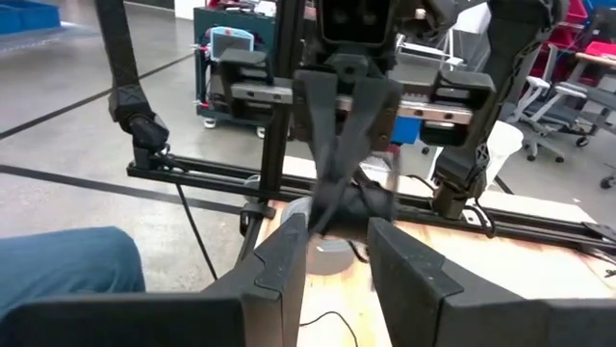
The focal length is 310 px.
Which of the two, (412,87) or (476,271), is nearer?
(412,87)

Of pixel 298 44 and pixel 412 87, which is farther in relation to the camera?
pixel 298 44

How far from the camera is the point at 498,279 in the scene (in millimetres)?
521

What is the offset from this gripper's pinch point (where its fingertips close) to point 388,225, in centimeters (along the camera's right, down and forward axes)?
(1.4, -0.3, -1.1)

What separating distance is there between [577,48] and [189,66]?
14.356ft

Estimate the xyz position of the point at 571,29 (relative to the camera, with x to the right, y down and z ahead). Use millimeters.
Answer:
(2942, -1636, 3463)

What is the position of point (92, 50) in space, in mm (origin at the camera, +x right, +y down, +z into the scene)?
(-2665, -1531, 3788)

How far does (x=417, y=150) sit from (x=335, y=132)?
2.715 meters

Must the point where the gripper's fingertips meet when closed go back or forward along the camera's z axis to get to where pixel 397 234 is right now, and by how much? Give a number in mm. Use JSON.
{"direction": "back", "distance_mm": 20}

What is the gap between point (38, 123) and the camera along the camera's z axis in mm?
2189

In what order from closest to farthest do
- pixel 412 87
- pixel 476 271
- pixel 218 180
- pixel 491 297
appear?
1. pixel 491 297
2. pixel 412 87
3. pixel 476 271
4. pixel 218 180

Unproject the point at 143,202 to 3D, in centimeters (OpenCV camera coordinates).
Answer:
(-89.6, 15.0, 167.6)

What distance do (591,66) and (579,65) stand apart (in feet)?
0.366

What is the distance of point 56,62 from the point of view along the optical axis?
3.280 m

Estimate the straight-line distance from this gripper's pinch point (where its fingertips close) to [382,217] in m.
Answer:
0.044

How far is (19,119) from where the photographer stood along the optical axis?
7.253 feet

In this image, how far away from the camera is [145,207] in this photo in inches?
64.97

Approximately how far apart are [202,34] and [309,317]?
2236 mm

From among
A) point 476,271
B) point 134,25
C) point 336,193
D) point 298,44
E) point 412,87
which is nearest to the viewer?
point 336,193

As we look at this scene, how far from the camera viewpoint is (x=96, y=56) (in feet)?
11.917

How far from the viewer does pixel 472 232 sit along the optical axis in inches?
24.39

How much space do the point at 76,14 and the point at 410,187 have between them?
5.013 meters

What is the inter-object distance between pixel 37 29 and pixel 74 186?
8.935ft

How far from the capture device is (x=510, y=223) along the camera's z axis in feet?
2.156

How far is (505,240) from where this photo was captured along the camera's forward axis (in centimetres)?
61.5

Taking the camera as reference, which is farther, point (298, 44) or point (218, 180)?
point (218, 180)

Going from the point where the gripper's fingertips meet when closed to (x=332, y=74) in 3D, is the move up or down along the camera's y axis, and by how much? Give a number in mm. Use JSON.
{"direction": "up", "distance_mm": 82}
